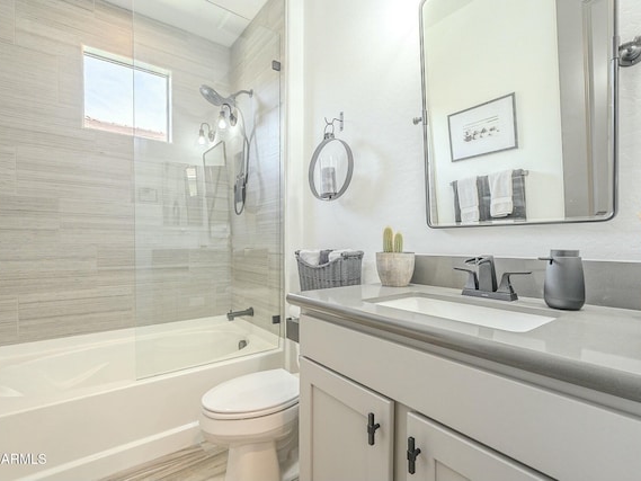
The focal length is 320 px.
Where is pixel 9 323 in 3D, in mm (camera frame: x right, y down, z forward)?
(-1900, 510, 1979)

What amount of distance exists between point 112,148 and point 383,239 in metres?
2.11

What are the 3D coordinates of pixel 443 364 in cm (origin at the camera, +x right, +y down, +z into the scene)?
(25, 26, 66)

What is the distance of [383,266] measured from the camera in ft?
4.28

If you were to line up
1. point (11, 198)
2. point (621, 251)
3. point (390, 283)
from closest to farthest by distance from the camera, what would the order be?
point (621, 251), point (390, 283), point (11, 198)

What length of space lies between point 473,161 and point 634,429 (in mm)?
973

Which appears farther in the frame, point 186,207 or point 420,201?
point 186,207

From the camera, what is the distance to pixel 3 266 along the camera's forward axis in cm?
197

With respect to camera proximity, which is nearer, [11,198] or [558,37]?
[558,37]

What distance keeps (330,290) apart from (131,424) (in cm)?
126

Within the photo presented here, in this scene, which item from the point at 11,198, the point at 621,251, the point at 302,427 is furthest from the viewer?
the point at 11,198

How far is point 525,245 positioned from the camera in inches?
41.8

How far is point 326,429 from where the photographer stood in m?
0.97

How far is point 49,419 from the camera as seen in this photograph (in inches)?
54.8

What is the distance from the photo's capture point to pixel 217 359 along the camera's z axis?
1.97 m

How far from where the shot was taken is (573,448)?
0.48 m

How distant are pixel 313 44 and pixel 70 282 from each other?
2245mm

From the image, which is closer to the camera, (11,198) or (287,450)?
(287,450)

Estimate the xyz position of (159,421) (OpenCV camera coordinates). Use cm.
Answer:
(-83, 93, 165)

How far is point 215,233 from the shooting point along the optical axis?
2306 millimetres

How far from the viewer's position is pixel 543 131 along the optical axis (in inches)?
39.7

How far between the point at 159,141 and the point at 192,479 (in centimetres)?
190

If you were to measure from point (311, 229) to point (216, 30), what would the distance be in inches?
66.2
